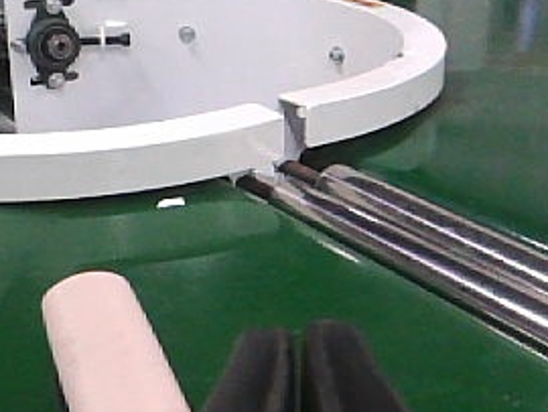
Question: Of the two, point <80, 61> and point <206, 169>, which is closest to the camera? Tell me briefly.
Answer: Should be point <206, 169>.

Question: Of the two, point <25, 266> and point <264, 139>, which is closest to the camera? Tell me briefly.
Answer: Should be point <25, 266>.

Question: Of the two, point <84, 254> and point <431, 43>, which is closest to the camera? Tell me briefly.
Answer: Should be point <84, 254>.

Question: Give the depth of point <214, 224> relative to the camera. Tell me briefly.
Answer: Estimated at 628 mm.

